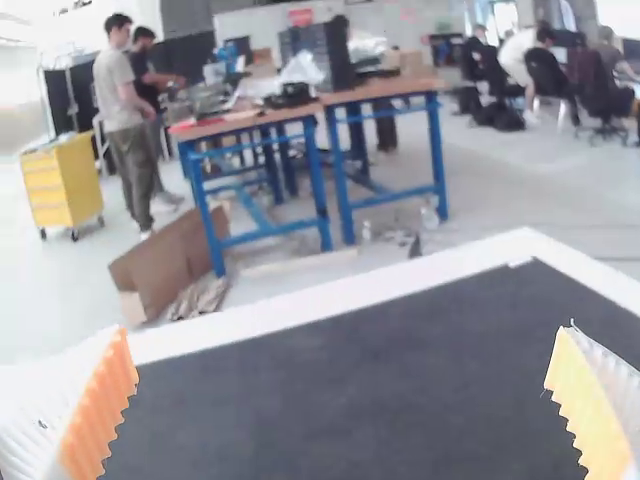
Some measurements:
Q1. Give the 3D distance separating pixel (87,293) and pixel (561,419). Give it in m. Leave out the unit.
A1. 3.24

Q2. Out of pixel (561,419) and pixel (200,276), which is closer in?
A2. pixel (561,419)

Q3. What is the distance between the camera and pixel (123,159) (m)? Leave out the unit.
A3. 3.86

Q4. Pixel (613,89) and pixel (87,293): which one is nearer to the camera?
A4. pixel (87,293)

